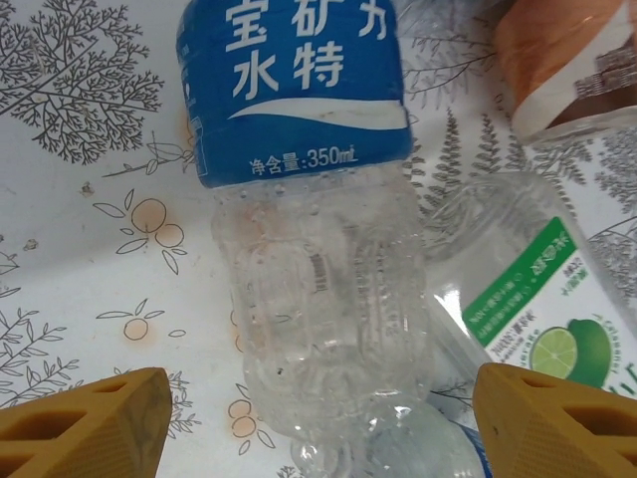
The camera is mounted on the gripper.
Q1. Picture this frame reflected across its vertical center line. On which side of the blue label located at x=299, y=124, left or right, does the lime-labelled bottle located at x=538, y=308 land?
A1. left

Q2. Turned upside down by a half turn, would the image show the lime-labelled bottle located at x=538, y=308 in its right half?
A2. no

Q3. If image x increased to the left instead, would the x of the blue label located at x=299, y=124 minus the x of the brown bottle located at x=568, y=60 be negative or positive?
A3. positive

Q4. If the camera had to face away from the brown bottle located at x=568, y=60, which way would it rotate, right or left?
A4. left

Q5. Does `assert z(the lime-labelled bottle located at x=538, y=308) >= z(the blue label located at x=299, y=124)` pass, with z the distance along the camera's optical axis?
A5. yes

Q6. To make the lime-labelled bottle located at x=538, y=308 as far from the camera as the blue label located at x=299, y=124, which way would the lime-labelled bottle located at x=538, y=308 need to move, away from the camera or toward the camera?
A6. toward the camera

